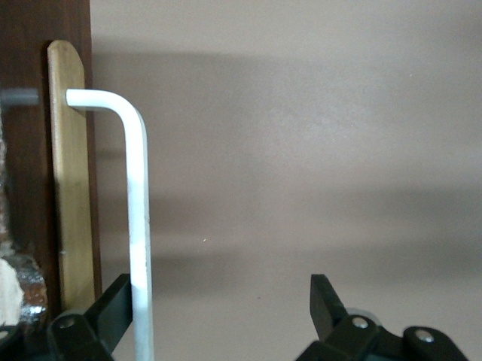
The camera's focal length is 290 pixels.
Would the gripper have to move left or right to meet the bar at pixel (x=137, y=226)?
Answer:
Left.
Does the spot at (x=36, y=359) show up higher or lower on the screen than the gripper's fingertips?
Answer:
Lower.
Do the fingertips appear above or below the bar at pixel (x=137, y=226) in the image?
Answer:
Below.
